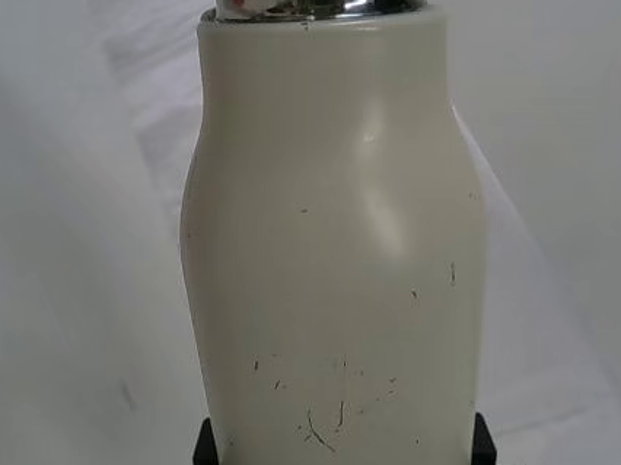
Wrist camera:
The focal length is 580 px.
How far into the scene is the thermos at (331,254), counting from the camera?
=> 10.3 centimetres.
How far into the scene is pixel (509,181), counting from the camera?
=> 64.2 centimetres.
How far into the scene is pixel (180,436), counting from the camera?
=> 38.7 centimetres.
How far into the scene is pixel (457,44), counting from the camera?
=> 65.3 centimetres.
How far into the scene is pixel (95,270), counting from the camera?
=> 39.2 centimetres.
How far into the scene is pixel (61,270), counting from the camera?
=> 35.5 centimetres.
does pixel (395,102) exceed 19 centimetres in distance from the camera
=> No.
